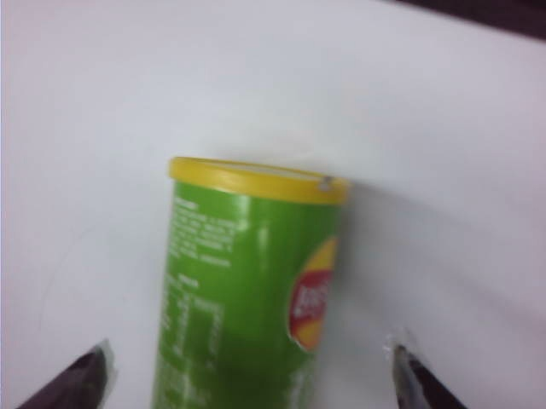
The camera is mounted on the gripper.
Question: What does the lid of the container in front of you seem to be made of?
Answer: The lid seems to be made of plastic.

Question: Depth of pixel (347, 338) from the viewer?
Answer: 19.1 centimeters or so.

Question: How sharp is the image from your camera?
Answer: The image is rather soft and blurry, so the small print is hard to read.

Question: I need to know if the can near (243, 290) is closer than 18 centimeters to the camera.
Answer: yes

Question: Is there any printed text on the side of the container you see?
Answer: Yes, there is small pale text printed on its side.

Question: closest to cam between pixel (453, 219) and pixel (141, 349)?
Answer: Pixel (453, 219) is nearer.

